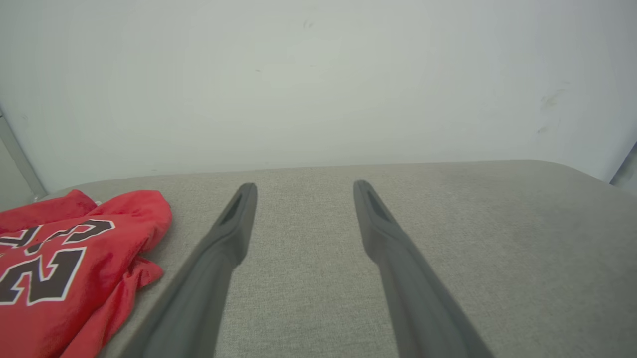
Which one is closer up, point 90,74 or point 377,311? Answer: Should be point 377,311.
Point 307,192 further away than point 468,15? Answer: no
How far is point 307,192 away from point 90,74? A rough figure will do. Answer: Close to 51 centimeters.
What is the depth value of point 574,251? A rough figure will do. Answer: It's roughly 28 centimeters from the lens.
